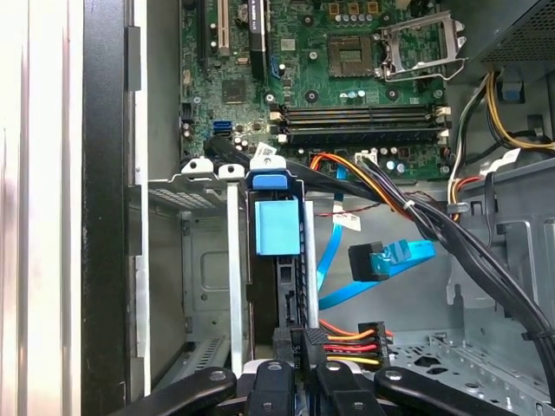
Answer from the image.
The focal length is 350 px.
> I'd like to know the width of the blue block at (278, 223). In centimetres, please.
2.1 centimetres wide.
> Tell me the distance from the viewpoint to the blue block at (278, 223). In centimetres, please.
It's roughly 16.6 centimetres from the lens.
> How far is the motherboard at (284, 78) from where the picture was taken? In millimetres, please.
Around 318 millimetres.
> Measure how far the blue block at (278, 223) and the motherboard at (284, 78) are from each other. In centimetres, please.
Just about 20.0 centimetres.
